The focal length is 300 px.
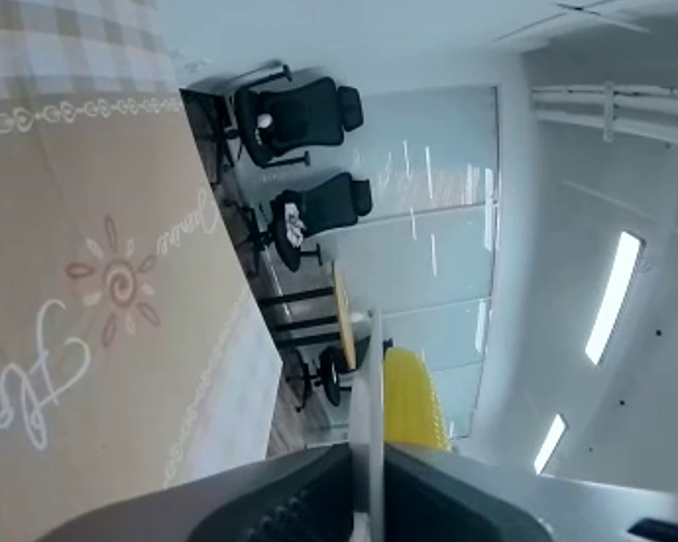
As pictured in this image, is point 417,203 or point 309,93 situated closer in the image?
point 309,93

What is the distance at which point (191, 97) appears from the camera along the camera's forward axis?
177.2 centimetres

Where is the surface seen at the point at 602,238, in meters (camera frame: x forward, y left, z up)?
(2.380, -2.625, 0.391)

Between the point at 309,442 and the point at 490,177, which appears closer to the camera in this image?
the point at 490,177

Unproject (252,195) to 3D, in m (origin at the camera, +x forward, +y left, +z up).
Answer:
(2.522, 0.746, 0.661)

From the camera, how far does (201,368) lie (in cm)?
33.7

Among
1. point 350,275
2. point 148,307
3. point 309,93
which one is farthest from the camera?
point 350,275

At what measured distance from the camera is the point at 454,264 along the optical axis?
9.722ft

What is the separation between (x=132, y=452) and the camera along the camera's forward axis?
0.197 m

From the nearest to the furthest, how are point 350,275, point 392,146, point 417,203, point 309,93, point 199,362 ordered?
point 199,362
point 309,93
point 392,146
point 417,203
point 350,275

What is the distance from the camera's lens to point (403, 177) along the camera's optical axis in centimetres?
255.8

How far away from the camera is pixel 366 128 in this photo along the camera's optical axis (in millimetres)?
2353

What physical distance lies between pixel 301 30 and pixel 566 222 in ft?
9.968

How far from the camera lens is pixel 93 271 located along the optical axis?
0.694ft

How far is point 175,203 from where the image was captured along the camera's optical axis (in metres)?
0.356

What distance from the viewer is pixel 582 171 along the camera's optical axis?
7.884ft

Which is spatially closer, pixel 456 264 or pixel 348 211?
pixel 348 211

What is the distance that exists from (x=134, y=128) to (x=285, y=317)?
2.782 metres

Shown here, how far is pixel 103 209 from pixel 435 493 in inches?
12.46

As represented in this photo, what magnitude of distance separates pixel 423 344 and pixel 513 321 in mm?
1206

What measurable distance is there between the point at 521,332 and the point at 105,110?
4232 mm

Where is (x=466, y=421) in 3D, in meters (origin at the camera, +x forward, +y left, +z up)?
(4.277, -2.116, -2.472)

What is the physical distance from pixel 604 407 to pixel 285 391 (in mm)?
3746
